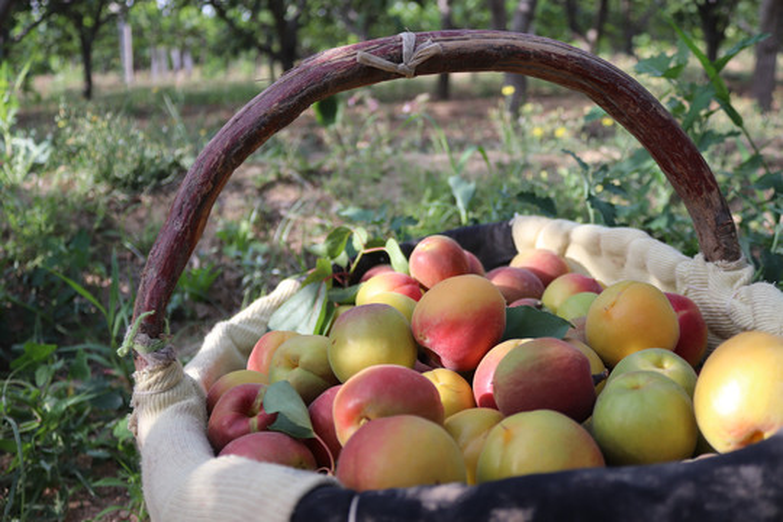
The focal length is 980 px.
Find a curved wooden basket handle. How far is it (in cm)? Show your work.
Location: (447, 61)
Edges: (190, 170), (664, 109)
Size in the image = sqrt((664 - 190)^2 + (170 - 109)^2) = 478 px
Real size: about 24.7 cm
Distance = focal length * real size / size in the image = 980 * 24.7 / 478 = 50.6 cm
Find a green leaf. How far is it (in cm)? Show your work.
Location: (712, 79)
Edges: (673, 23), (741, 126)
Size in the image = sqrt((741 - 673)^2 + (126 - 23)^2) = 123 px
Real size: about 8.5 cm
Distance = focal length * real size / size in the image = 980 * 8.5 / 123 = 67.7 cm
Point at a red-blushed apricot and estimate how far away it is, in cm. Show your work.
Location: (400, 456)
Edges: (340, 458), (461, 453)
Size in the image = sqrt((461 - 340)^2 + (458 - 453)^2) = 121 px
Real size: about 5.2 cm
Distance = focal length * real size / size in the image = 980 * 5.2 / 121 = 42.1 cm
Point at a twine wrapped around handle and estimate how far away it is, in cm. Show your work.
Location: (408, 55)
Edges: (357, 61), (441, 48)
Size in the image = sqrt((441 - 357)^2 + (61 - 48)^2) = 85 px
Real size: about 4.3 cm
Distance = focal length * real size / size in the image = 980 * 4.3 / 85 = 49.6 cm
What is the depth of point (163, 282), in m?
0.479
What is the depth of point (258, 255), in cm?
91.6
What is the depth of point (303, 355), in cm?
52.9
